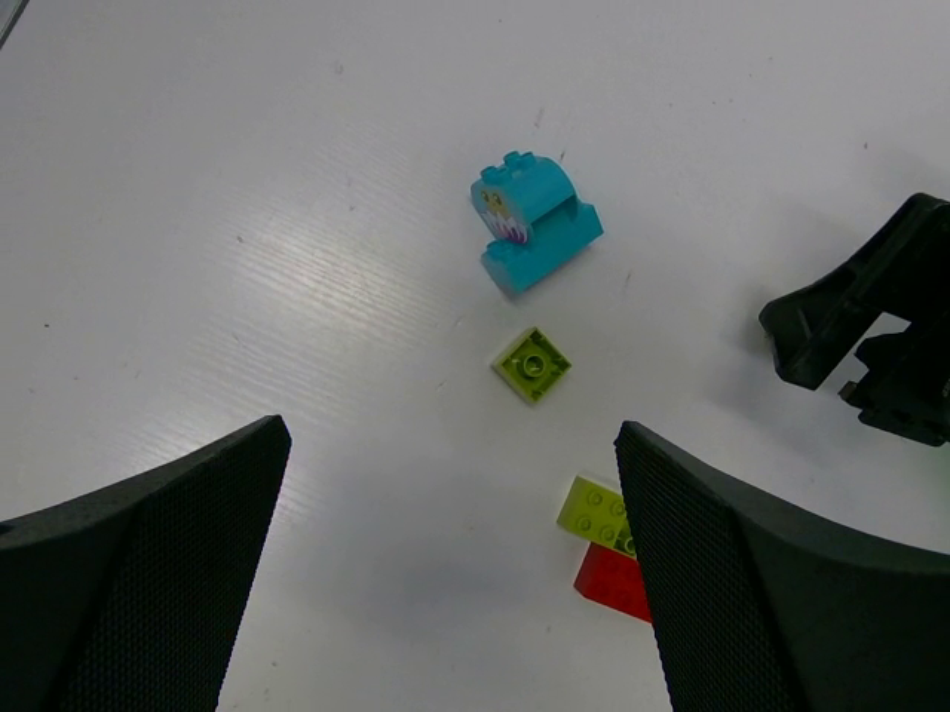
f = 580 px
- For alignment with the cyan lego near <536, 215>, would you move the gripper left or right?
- right
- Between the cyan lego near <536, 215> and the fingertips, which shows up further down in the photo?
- the fingertips
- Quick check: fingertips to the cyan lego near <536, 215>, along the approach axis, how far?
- 16.5 centimetres
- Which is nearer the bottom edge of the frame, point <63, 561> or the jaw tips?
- point <63, 561>
